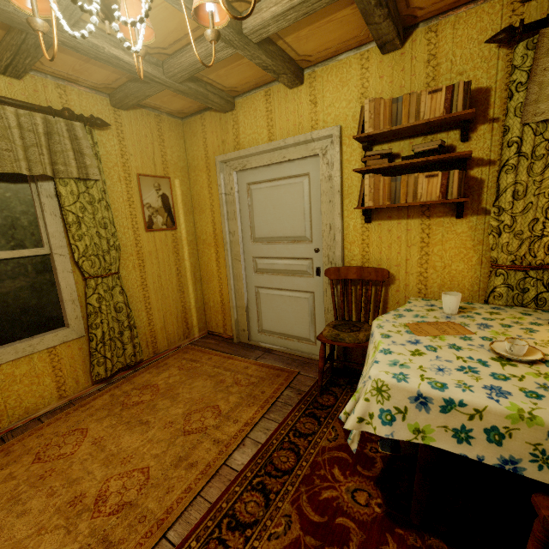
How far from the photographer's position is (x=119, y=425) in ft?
7.37

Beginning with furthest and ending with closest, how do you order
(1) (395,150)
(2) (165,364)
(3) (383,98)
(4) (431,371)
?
1. (2) (165,364)
2. (1) (395,150)
3. (3) (383,98)
4. (4) (431,371)

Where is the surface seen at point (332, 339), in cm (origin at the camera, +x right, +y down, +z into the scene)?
(48, 54, 227)

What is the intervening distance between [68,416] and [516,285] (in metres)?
3.70

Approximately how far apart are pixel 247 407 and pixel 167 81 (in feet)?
9.46

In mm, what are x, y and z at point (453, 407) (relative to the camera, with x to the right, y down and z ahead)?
(699, 521, 1072)

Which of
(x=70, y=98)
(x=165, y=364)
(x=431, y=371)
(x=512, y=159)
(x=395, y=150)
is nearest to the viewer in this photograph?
(x=431, y=371)

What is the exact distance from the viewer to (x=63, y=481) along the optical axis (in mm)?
1766

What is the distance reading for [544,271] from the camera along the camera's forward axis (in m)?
1.81

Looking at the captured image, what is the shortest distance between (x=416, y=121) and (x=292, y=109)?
124cm

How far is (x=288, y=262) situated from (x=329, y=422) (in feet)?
5.38

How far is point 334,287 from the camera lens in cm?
262

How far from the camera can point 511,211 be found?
1.81m

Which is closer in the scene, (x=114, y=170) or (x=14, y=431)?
(x=14, y=431)

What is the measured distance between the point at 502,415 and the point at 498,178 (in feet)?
5.20

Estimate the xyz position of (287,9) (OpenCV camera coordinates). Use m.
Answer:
(0.08, -1.60, 1.65)

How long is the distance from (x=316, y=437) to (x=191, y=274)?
256 cm

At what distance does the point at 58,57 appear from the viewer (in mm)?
2145

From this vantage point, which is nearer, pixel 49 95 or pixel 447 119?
pixel 447 119

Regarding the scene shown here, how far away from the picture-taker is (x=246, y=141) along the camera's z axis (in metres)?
3.03

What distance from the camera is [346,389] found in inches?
99.5

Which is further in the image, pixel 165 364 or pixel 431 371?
pixel 165 364

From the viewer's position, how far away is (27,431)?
7.34 feet
